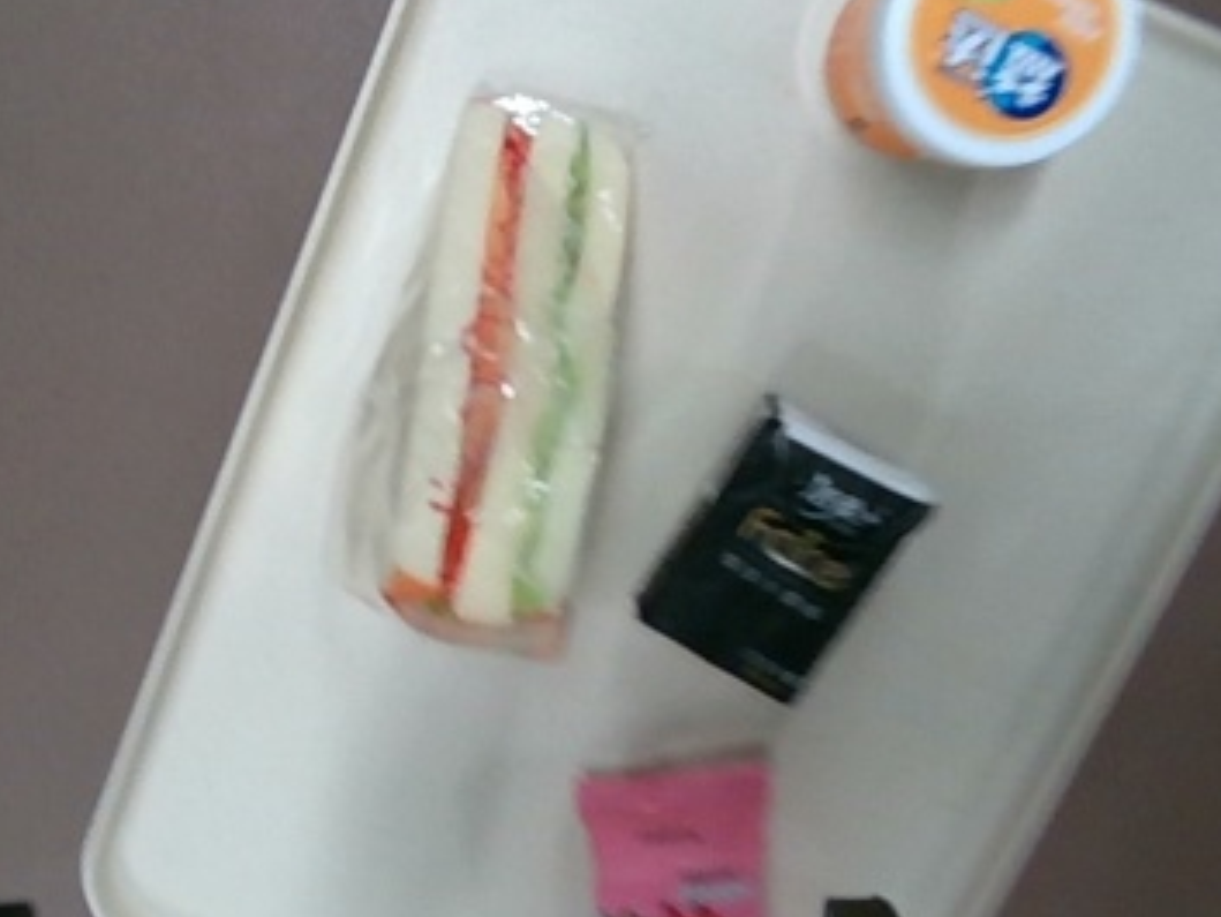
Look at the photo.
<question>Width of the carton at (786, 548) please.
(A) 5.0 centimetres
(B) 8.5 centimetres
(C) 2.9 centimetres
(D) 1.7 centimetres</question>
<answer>A</answer>
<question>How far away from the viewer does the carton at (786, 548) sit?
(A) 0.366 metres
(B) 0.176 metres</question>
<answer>A</answer>
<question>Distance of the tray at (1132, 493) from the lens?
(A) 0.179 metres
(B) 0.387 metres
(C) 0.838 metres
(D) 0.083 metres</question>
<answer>B</answer>
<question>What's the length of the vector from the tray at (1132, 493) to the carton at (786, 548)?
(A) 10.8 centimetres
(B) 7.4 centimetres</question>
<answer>A</answer>
